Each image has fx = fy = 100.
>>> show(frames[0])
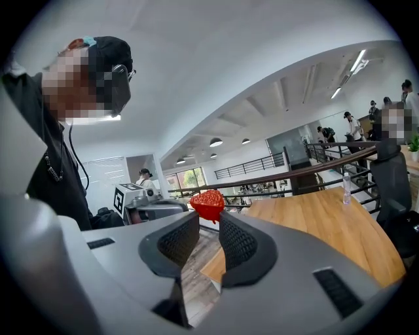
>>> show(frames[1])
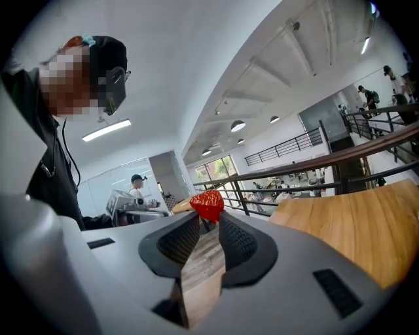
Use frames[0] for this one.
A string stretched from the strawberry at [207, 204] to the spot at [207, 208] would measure 0.4 cm.
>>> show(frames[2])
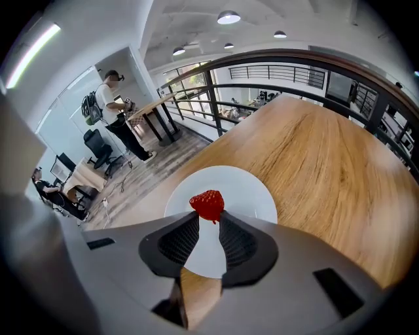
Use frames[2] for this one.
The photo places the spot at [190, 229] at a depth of 8.8 cm.
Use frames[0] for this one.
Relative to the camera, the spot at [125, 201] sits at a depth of 17.8 cm.
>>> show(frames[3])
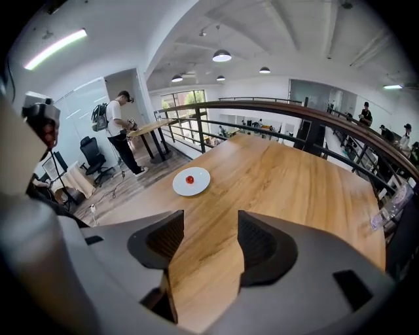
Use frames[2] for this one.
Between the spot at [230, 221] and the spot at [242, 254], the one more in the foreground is the spot at [242, 254].
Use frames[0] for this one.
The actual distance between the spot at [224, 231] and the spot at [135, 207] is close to 19.9 cm.
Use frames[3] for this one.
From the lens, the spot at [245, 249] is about 7.0 cm away.
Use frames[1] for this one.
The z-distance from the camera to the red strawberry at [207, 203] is 10.3 cm.
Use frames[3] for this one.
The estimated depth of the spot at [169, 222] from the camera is 6.3 cm.
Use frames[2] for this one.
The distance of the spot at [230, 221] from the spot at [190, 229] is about 4.0 cm.
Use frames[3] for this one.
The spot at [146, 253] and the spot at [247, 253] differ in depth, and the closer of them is the spot at [146, 253].
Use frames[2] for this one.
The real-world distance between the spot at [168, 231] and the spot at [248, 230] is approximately 5.7 cm.
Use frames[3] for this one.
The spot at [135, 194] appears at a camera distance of 140.6 cm.
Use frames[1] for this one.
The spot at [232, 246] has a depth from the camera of 7.4 cm.
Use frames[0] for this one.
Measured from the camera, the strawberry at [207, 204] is 10.8 cm away.
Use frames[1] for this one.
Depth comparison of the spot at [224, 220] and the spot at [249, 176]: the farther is the spot at [249, 176].
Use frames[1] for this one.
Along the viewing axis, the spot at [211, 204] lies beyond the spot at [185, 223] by 2.4 cm.
